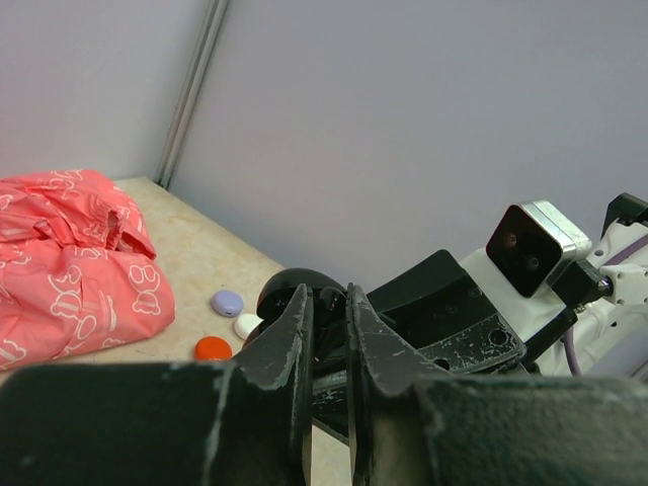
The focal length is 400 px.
[INFO] Euclidean distance the surface at (3,203) to the surface at (96,48): 12.9 inches
[INFO] camera-to-surface at (339,177) distance: 31.0 inches
[INFO] real distance the surface at (367,207) to the surface at (417,57): 11.1 inches
[INFO] the surface at (3,203) depth: 16.7 inches
[INFO] nearest to cam (the surface at (417,57)|the surface at (197,209)): the surface at (417,57)
[INFO] nearer to lens (the surface at (367,207) / the surface at (96,48)): the surface at (96,48)
[INFO] the surface at (197,209)–the surface at (1,241) distance: 19.9 inches
